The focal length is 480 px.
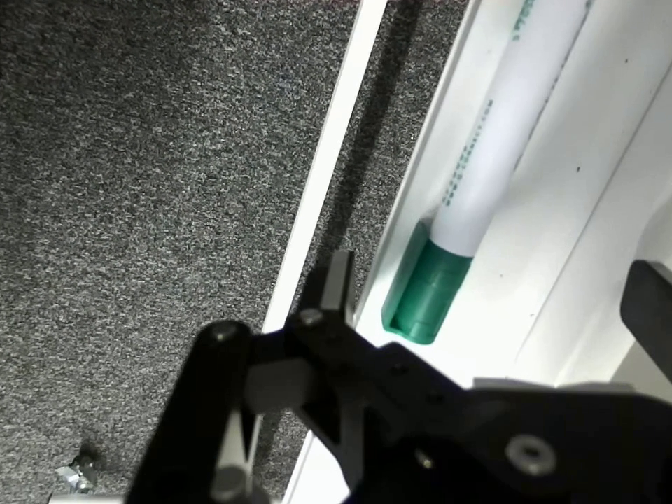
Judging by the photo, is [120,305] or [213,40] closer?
[213,40]

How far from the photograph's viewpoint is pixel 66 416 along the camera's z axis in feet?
3.088

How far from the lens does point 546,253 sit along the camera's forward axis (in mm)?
170

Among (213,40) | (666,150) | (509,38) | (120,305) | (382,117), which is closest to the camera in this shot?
(509,38)

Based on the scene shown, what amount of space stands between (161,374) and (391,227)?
2.923 ft

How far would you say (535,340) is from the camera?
7.14 inches

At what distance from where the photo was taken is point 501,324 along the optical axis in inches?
7.06

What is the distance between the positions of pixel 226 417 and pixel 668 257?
0.501ft

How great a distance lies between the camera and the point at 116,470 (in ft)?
3.339

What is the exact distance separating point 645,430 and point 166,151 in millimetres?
782

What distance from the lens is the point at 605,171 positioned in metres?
0.160

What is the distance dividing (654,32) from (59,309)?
92.0cm

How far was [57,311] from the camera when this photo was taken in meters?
0.850

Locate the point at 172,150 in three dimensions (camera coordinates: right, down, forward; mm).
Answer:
(-254, -159, 771)

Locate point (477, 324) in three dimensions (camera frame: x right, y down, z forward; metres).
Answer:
(0.054, 0.027, 0.178)

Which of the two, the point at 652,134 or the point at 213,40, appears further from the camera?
the point at 213,40

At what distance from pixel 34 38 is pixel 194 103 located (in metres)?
0.213

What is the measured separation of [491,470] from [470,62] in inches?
4.30

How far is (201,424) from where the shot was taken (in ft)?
0.290

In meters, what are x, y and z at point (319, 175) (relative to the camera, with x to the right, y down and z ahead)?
(-0.020, -0.100, 0.625)

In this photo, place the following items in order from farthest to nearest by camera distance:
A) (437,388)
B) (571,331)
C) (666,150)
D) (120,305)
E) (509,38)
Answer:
(120,305), (571,331), (666,150), (509,38), (437,388)

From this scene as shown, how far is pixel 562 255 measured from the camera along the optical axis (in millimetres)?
171
